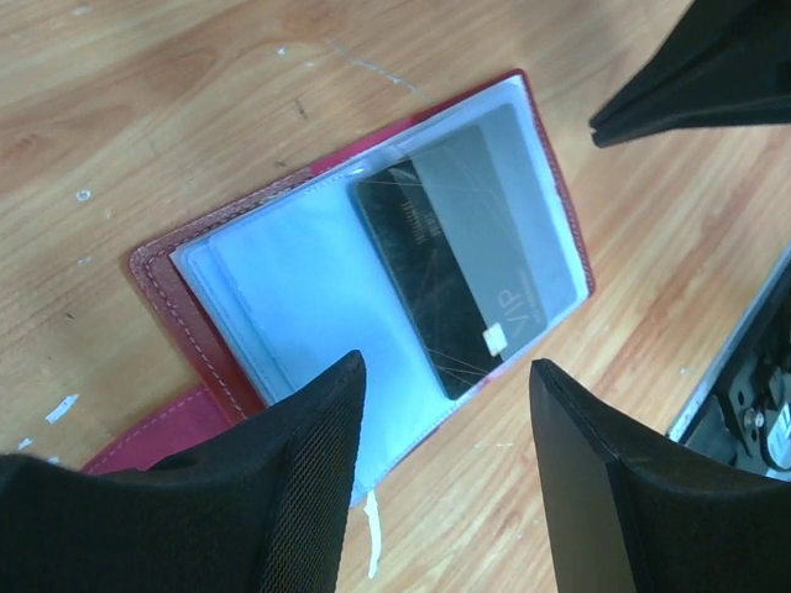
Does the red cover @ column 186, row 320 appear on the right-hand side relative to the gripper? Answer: Nope.
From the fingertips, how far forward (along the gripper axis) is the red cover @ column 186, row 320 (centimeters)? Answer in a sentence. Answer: The forward distance from the fingertips along the approach axis to the red cover @ column 186, row 320 is 0.7 cm.
